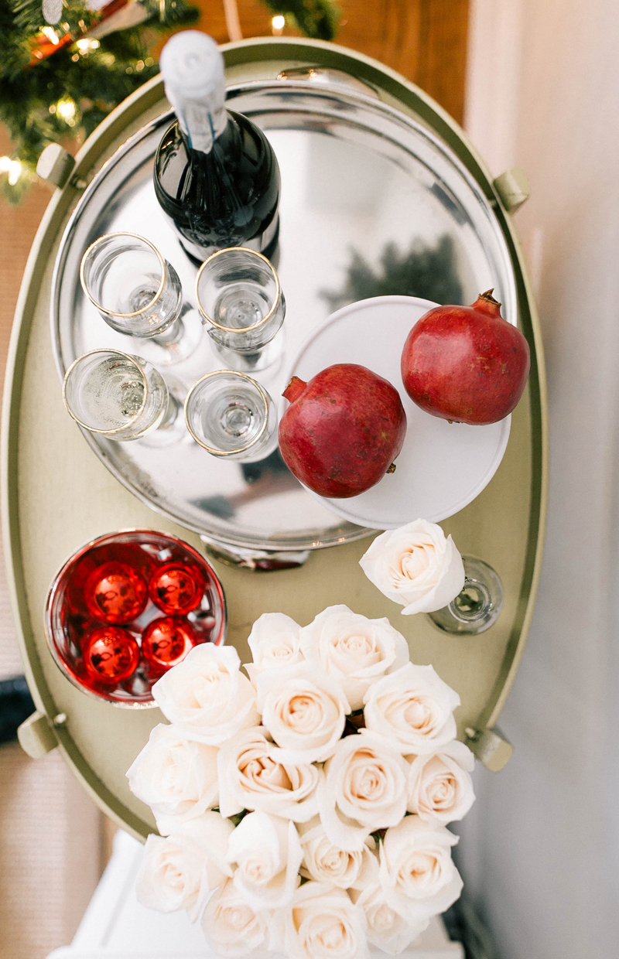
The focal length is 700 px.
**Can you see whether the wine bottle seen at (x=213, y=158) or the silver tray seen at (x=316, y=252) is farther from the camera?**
silver tray

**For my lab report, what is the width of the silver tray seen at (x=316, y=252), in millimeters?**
382

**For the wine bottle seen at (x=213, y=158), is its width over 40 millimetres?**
yes

